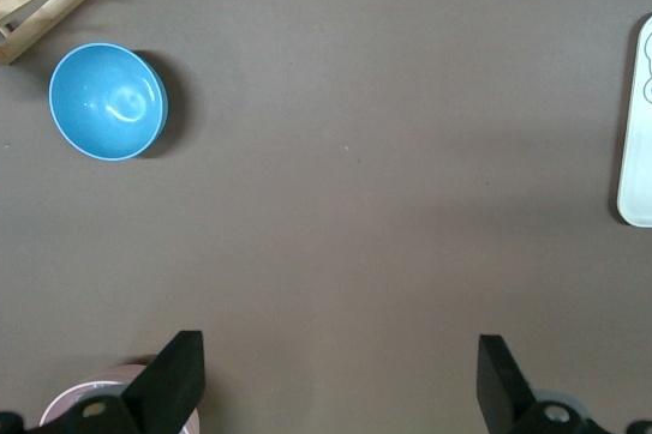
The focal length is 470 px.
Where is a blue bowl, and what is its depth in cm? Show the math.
Pixel: (107, 94)
Endpoints: (68, 139), (145, 62)
Apparent size = sqrt((145 - 68)**2 + (139 - 62)**2) = 109 px
Actual size ~ 13.2 cm
Depth = focal length * actual size / apparent size = 470 * 13.2 / 109 = 56.9 cm
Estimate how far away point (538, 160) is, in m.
0.589
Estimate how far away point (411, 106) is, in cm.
58.0
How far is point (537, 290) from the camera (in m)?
0.621
